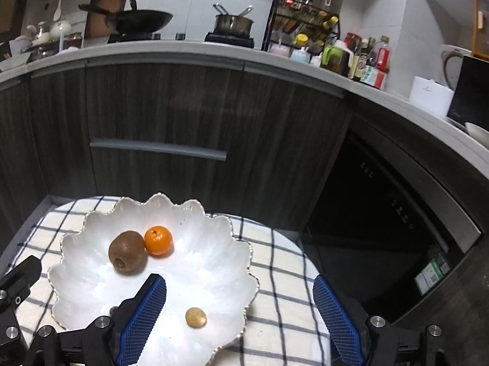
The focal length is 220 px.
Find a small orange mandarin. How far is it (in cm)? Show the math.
Position in the image: (158, 239)
Edge pixels: (155, 225), (161, 255)
Apparent size = sqrt((161 - 155)^2 + (255 - 225)^2) = 31 px
True size ≈ 4.7 cm
Depth = focal length * true size / apparent size = 220 * 4.7 / 31 = 33.4 cm
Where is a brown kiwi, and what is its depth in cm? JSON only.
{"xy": [127, 253], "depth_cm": 28.5}
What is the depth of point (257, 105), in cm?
68.4
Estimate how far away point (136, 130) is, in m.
0.73
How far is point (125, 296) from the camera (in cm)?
27.7
